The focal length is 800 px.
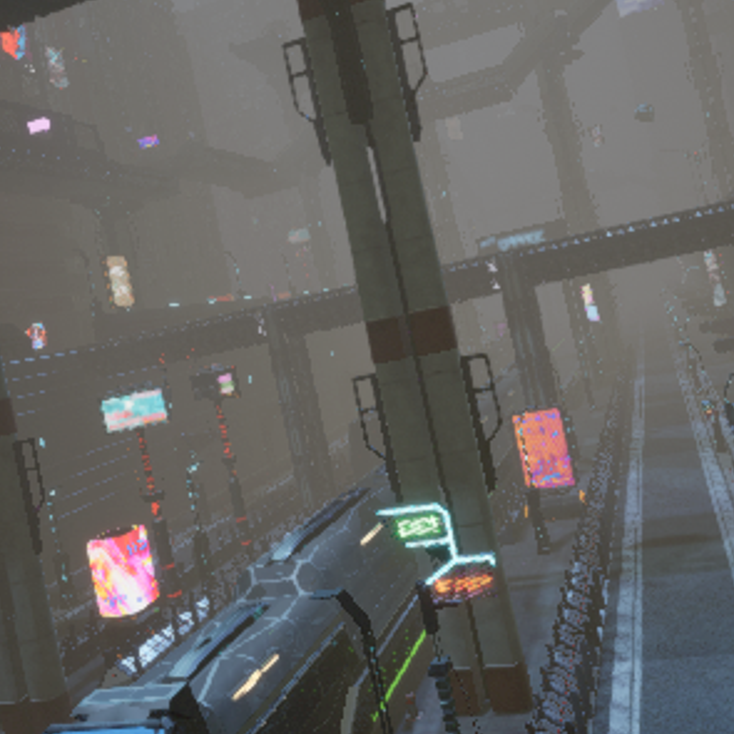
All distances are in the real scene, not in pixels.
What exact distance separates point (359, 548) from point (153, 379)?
36920 mm

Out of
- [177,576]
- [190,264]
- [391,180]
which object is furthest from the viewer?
[190,264]

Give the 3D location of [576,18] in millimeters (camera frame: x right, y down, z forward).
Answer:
(19081, -31767, 68382)

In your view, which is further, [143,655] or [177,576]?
[177,576]

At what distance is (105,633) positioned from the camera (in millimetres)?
30909

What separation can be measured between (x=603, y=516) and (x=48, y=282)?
48.2 meters

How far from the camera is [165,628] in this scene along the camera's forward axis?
30808mm

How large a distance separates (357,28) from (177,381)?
4173 cm

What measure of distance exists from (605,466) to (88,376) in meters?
30.7

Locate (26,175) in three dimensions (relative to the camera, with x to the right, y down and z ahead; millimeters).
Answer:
(-20805, -12028, 49347)

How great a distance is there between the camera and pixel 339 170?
20110 mm

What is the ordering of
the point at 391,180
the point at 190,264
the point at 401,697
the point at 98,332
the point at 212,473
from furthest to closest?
1. the point at 190,264
2. the point at 212,473
3. the point at 98,332
4. the point at 401,697
5. the point at 391,180

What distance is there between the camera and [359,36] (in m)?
19.4

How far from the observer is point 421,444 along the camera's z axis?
20.3m

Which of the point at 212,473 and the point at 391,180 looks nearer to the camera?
the point at 391,180

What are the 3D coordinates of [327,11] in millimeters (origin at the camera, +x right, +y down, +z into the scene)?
(-938, -8767, 18791)

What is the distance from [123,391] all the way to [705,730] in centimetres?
2453

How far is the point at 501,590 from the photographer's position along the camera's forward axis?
20214 mm

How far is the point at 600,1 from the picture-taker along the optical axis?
6902cm

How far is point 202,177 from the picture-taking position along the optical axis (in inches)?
2912

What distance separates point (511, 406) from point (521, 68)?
129ft

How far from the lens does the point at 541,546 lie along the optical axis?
30998 mm

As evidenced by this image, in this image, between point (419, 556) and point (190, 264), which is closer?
point (419, 556)
